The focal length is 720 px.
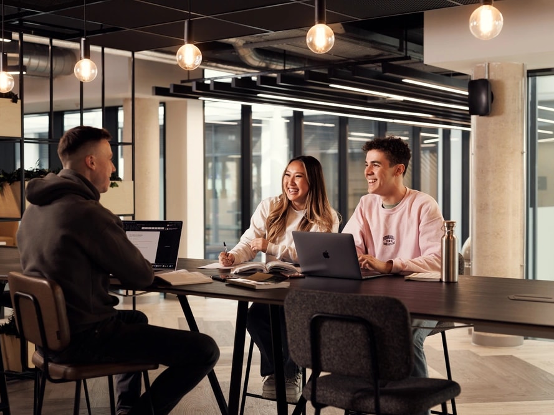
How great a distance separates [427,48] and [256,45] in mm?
1825

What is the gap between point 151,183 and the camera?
910 centimetres

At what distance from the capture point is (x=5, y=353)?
549 cm

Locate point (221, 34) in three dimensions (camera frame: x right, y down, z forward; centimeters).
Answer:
(-50, -156, 645)

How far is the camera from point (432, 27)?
6.22m

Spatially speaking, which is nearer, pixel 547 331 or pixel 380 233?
pixel 547 331

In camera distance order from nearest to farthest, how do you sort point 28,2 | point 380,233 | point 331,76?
point 380,233 → point 28,2 → point 331,76

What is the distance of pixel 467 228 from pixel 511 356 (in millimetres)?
8827

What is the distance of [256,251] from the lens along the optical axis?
4604 mm

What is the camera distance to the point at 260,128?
1078cm

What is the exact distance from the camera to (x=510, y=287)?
3209 mm

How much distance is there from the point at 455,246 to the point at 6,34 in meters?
4.47

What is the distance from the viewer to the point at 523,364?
585 centimetres

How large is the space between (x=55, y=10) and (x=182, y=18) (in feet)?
3.31

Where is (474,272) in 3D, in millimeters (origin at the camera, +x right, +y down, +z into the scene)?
(1762, 584, 6424)

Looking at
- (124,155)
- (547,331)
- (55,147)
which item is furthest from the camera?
(55,147)

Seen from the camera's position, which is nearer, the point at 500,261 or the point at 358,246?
the point at 358,246

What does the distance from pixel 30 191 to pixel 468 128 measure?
10.7 meters

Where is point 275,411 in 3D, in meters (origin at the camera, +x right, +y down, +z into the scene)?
(-0.01, 1.30, 4.57)

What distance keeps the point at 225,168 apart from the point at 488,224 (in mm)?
4960

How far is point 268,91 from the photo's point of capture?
7945 millimetres

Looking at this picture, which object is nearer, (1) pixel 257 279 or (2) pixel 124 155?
(1) pixel 257 279

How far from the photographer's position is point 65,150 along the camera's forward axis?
335cm
